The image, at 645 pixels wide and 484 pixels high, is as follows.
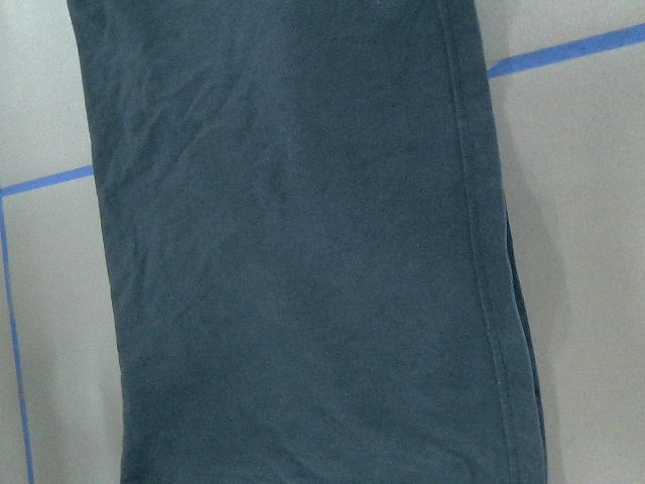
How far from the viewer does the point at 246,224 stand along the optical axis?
1.228 ft

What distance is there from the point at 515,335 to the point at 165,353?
0.295 meters

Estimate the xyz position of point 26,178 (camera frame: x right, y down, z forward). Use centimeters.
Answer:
(-32.1, -6.6, 50.2)

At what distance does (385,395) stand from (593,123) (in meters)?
0.220

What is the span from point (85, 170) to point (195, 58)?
17.2cm

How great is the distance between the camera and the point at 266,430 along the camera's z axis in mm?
368

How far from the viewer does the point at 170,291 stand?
1.359 feet

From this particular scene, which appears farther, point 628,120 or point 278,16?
point 278,16

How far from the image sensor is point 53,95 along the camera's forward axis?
47.8 cm

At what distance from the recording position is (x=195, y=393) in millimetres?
405

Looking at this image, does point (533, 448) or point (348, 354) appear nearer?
point (533, 448)

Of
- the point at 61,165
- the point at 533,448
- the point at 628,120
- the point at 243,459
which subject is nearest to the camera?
the point at 628,120

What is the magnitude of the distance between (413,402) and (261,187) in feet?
0.640

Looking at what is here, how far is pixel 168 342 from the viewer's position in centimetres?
41.8

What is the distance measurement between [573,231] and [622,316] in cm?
5.6

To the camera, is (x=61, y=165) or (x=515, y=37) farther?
(x=61, y=165)

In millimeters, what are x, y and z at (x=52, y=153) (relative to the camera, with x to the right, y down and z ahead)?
(-281, -90, 482)

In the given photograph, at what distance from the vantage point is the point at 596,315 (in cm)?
27.9

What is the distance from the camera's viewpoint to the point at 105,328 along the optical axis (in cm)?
45.9

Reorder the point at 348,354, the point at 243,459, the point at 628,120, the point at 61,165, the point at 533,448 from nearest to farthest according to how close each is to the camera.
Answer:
the point at 628,120 < the point at 533,448 < the point at 348,354 < the point at 243,459 < the point at 61,165

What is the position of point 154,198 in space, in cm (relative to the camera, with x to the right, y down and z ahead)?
(-15.0, -3.8, 41.4)

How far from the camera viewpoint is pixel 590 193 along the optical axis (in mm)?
277

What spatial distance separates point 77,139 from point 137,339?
0.687 ft
